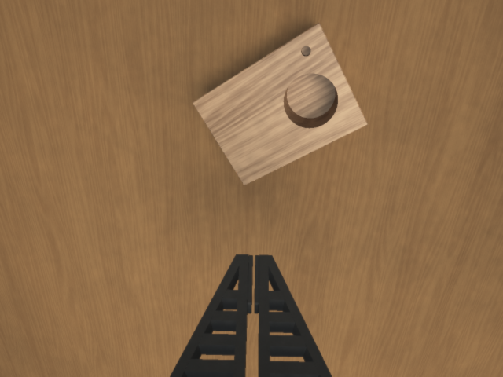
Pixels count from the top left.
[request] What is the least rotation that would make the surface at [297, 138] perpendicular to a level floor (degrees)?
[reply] 90 deg.
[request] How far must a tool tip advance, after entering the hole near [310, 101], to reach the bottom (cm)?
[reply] 2.9 centimeters.
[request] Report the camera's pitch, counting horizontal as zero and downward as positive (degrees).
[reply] 64 deg.
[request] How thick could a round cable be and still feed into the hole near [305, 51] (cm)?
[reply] 0.6 centimeters.
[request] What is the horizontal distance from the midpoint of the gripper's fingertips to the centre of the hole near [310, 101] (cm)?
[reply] 3.9 centimeters.
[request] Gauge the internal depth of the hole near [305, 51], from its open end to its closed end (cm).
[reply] 1.1 centimeters.
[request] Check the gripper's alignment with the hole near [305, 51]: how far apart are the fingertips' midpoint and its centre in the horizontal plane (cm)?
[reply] 6.5 centimeters.
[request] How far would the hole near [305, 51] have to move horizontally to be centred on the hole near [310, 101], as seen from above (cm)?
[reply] 2.9 centimeters.
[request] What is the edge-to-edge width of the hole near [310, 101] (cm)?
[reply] 3.3 centimeters.
